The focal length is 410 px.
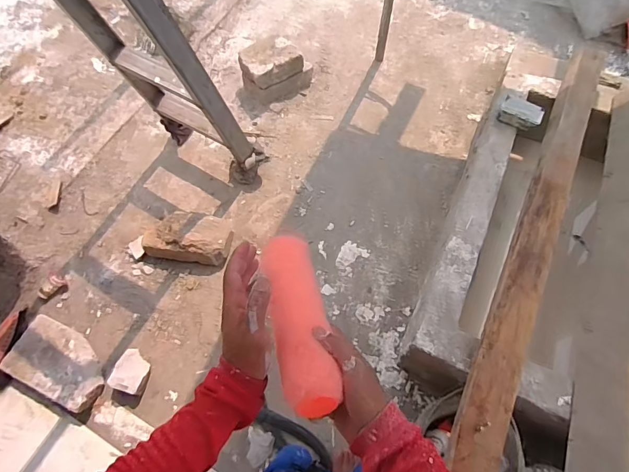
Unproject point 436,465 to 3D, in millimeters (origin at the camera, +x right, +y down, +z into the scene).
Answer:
(116, 219, 402)

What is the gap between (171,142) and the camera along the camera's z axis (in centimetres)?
184.8

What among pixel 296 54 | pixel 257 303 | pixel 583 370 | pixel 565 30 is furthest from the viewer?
pixel 565 30

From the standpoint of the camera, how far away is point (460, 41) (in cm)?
214.0

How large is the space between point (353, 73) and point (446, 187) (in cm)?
77.6

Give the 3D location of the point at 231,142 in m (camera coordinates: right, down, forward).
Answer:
(-0.314, -0.358, 1.532)

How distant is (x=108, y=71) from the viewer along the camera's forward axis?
2017mm

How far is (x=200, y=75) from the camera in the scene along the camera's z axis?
47.46 inches

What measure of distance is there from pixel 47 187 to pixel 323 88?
133.2cm

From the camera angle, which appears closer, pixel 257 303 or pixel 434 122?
pixel 257 303

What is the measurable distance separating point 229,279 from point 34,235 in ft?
5.239

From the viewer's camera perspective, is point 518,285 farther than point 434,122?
No

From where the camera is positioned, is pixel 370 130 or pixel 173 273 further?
pixel 370 130

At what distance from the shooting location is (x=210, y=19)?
87.00 inches

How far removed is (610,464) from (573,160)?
0.892 metres

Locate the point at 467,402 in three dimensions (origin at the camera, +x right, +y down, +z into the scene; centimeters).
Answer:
(37.9, 41.2, 104.4)

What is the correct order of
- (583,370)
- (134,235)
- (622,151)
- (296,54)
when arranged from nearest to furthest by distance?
(583,370) → (622,151) → (134,235) → (296,54)

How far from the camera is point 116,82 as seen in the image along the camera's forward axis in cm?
198.1

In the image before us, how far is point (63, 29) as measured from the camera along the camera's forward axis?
2.197m

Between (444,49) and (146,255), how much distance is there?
1.790m

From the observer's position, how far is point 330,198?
67.33 inches

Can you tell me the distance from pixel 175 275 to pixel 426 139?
1.225 meters

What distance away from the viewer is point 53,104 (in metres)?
1.953
